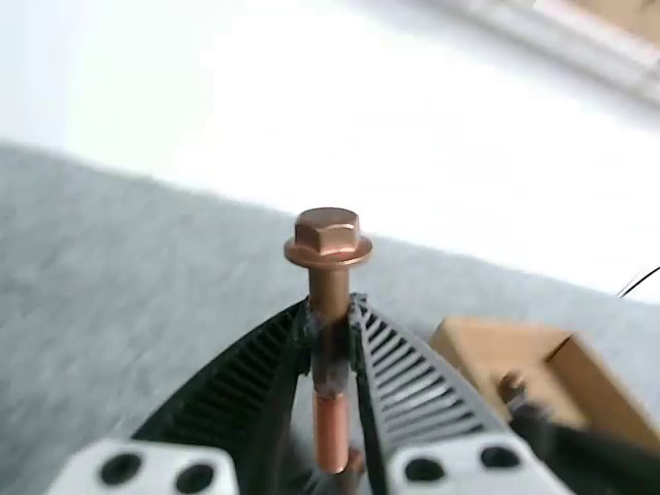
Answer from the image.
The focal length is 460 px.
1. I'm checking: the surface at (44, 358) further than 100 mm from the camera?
yes
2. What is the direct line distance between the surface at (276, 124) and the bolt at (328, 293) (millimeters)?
360
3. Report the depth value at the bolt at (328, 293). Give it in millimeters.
114
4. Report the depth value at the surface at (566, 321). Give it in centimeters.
55.9
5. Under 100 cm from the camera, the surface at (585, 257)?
yes
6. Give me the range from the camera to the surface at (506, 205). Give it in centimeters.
54.8
